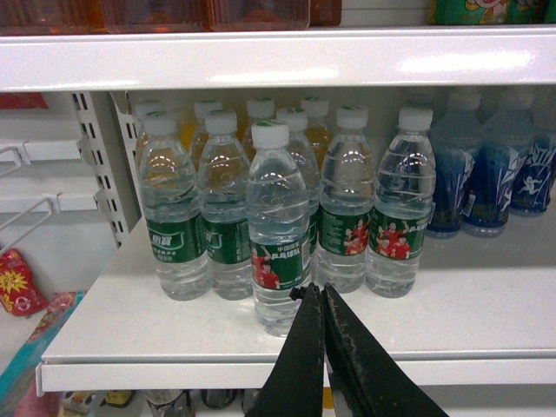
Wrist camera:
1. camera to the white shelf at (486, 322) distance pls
Relative to the camera, the white shelf at (486, 322) sits at a depth of 39.2 centimetres.
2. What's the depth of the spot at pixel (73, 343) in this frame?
The distance between the camera and the spot at pixel (73, 343) comes out to 37.5 centimetres.
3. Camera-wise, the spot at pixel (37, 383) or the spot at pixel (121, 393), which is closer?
In this photo, of the spot at pixel (37, 383) and the spot at pixel (121, 393), the one closer to the camera is the spot at pixel (37, 383).
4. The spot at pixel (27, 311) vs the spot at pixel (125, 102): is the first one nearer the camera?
Nope
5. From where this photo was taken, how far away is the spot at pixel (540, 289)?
The spot at pixel (540, 289) is at a depth of 43.8 centimetres.
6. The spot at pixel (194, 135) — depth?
The spot at pixel (194, 135) has a depth from the camera of 41.8 centimetres.
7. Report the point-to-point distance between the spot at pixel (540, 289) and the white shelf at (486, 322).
A string stretched from the spot at pixel (540, 289) to the white shelf at (486, 322) would measure 11.0 centimetres.
